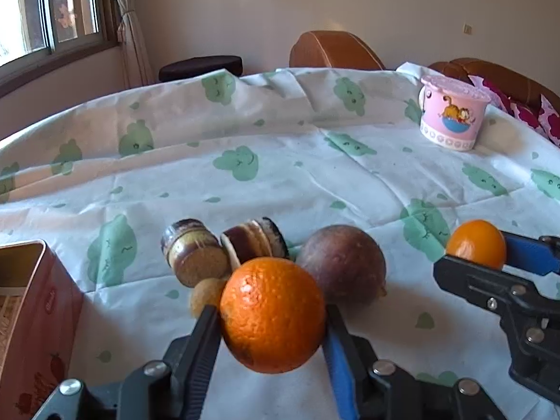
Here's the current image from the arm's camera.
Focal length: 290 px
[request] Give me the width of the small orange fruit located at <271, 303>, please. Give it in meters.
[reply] ~0.04 m
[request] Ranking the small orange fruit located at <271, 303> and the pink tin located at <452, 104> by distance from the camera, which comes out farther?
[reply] the pink tin
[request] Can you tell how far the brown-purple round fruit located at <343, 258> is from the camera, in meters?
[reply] ~0.13 m
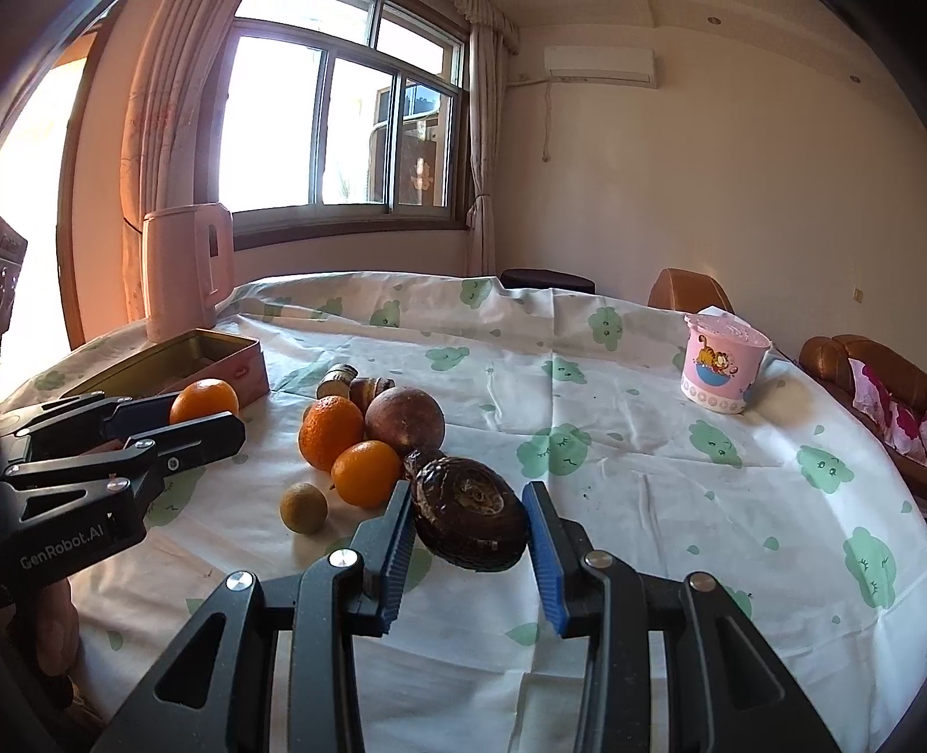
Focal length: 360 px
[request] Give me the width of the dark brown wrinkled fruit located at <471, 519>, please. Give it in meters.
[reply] ~0.03 m
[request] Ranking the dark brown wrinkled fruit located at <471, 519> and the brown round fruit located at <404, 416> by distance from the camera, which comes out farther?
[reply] the brown round fruit
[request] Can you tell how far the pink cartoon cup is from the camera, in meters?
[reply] ~0.28 m
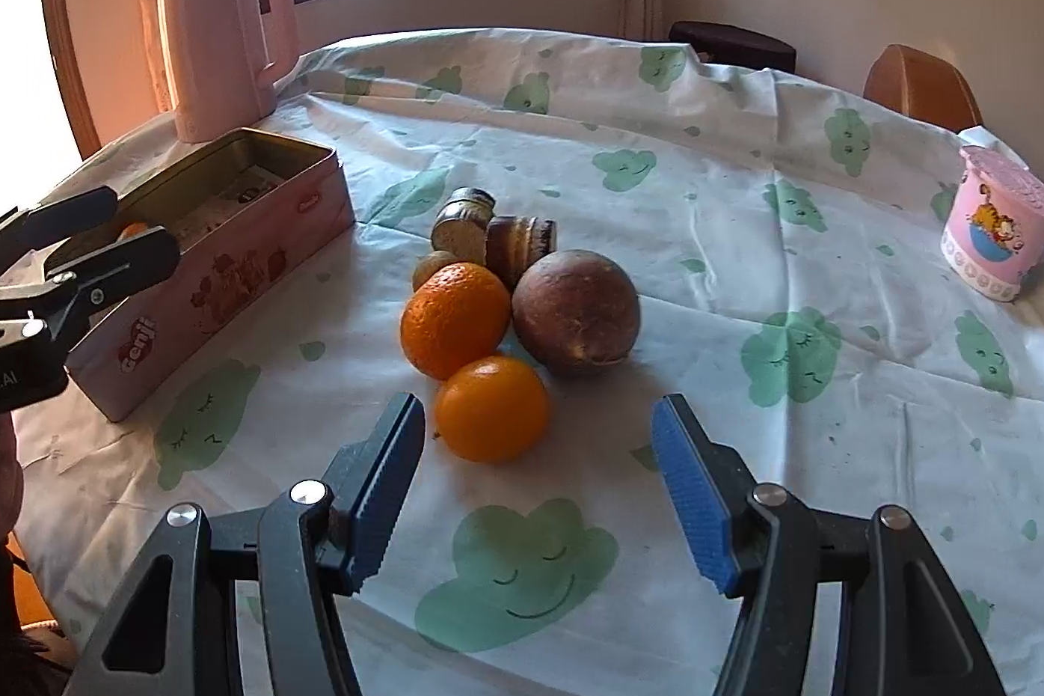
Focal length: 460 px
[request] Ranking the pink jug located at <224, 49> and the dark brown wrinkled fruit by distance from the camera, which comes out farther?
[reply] the pink jug
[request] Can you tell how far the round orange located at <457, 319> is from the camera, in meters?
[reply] ~0.16 m
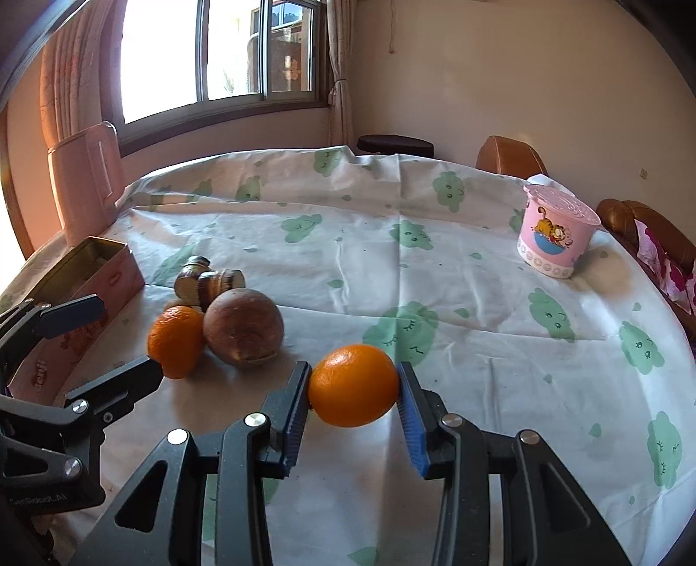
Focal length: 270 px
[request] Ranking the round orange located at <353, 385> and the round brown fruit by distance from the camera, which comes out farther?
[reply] the round brown fruit
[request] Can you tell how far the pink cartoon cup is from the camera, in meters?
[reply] ~0.21 m
